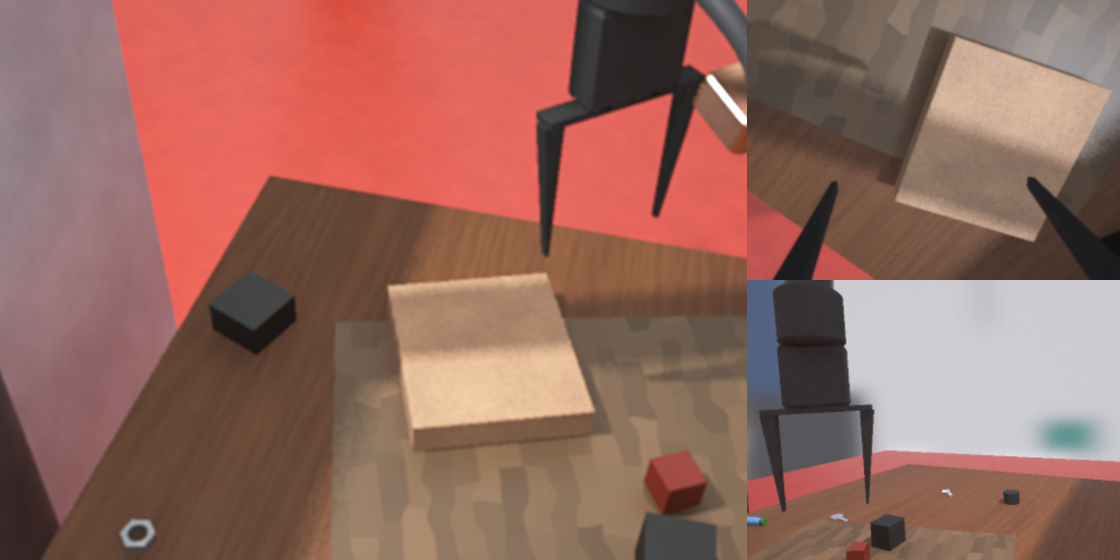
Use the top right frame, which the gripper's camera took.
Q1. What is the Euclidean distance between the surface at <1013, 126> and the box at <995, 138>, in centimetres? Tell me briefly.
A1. The distance is about 1.6 cm.

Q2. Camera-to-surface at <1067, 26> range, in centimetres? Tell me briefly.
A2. That's 25.5 cm.

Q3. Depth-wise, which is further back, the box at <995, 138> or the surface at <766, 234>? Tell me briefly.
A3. The more distant is the surface at <766, 234>.

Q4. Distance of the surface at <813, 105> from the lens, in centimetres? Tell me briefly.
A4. 25.8 cm.

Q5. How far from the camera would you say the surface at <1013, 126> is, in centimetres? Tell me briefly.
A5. Maybe 25.5 cm.

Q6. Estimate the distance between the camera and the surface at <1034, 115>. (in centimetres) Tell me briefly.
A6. Looks like 25.3 cm.

